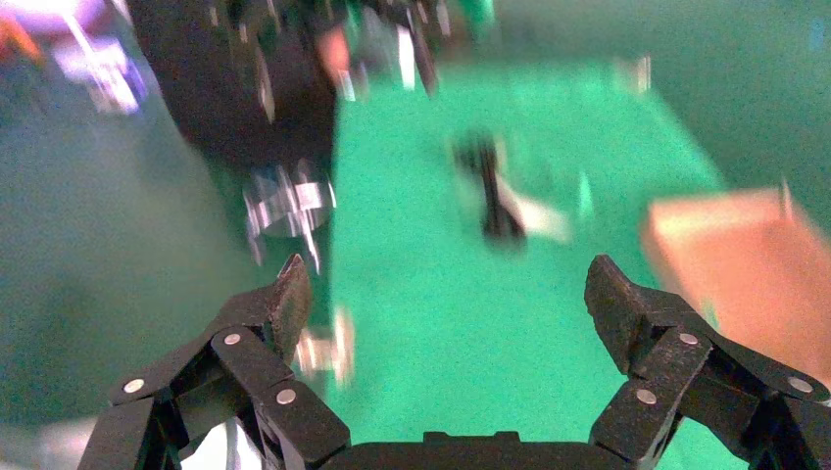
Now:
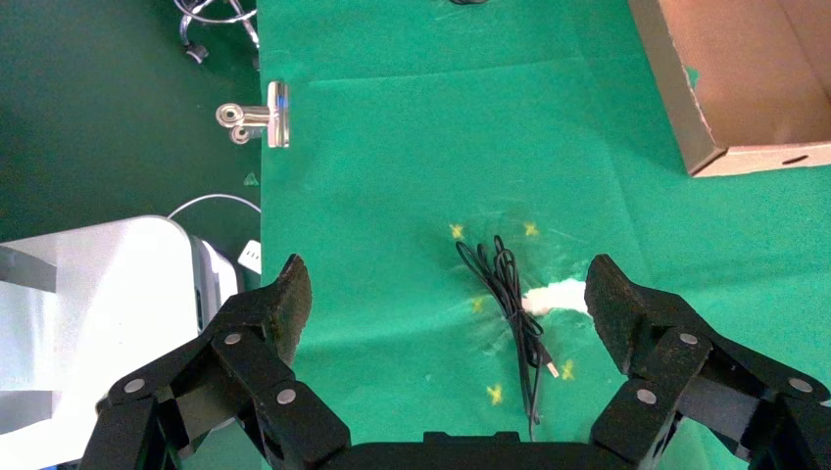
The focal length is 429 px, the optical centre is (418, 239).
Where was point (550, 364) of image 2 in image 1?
out of view
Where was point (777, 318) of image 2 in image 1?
out of view
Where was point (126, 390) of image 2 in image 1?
on the gripper
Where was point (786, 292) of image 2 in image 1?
out of view
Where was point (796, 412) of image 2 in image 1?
on the gripper
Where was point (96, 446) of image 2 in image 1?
on the gripper
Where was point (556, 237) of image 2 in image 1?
hidden
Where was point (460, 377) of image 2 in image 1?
out of view
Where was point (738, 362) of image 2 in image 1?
on the gripper
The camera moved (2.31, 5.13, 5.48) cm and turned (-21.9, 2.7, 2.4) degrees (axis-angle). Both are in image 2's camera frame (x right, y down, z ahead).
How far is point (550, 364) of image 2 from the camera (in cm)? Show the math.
Match in image 1: out of view, so can't triangulate
Estimated depth ≈ 34.6 cm
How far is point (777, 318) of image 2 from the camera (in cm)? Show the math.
Match in image 1: out of view, so can't triangulate
Estimated depth ≈ 37.3 cm
